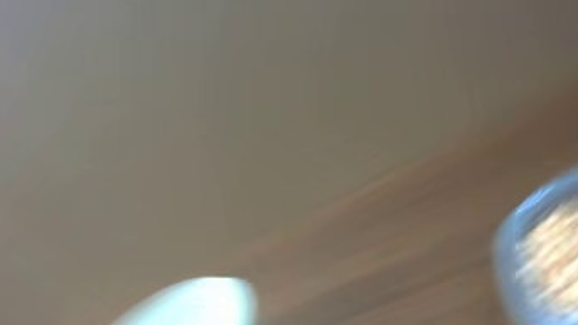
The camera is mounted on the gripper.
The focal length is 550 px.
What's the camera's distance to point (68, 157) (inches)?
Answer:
26.8 inches.
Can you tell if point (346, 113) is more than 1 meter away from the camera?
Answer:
No.
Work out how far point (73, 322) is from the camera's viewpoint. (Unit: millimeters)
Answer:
805 millimeters.
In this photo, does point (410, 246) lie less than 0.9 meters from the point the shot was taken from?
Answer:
Yes.
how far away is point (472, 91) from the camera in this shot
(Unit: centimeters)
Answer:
58.0 centimeters.
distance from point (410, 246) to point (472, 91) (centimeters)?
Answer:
20.1 centimeters.
